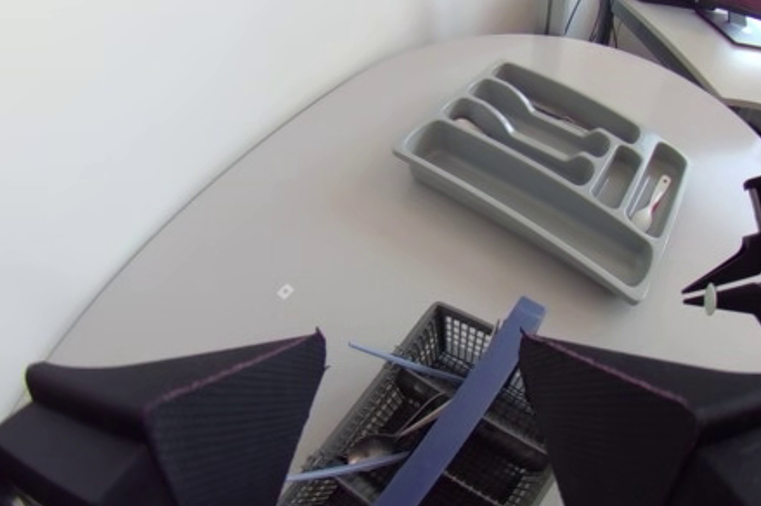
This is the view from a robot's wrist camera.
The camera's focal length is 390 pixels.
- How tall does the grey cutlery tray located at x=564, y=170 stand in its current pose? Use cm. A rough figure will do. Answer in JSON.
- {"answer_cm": 6}
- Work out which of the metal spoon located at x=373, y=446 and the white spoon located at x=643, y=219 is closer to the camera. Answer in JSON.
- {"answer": "metal spoon"}
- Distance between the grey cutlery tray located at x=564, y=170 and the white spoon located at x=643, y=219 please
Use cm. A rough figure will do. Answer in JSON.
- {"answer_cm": 13}
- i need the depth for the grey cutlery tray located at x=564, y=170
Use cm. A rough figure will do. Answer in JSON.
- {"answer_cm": 51}
